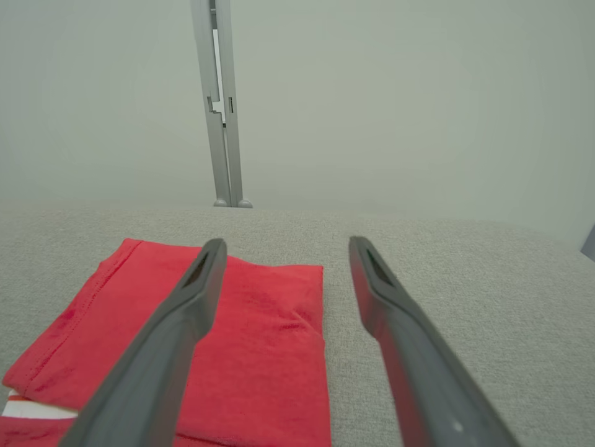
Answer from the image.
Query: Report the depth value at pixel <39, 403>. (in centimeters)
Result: About 18.2 centimeters.
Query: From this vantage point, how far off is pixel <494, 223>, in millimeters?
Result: About 483 millimeters.
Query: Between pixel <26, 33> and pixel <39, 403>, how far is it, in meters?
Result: Best guess: 0.871 meters.
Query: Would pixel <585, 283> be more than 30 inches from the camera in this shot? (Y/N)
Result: N.
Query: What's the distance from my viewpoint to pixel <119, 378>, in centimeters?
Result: 5.8 centimeters.
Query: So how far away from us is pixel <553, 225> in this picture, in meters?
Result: Estimated at 0.810 meters.
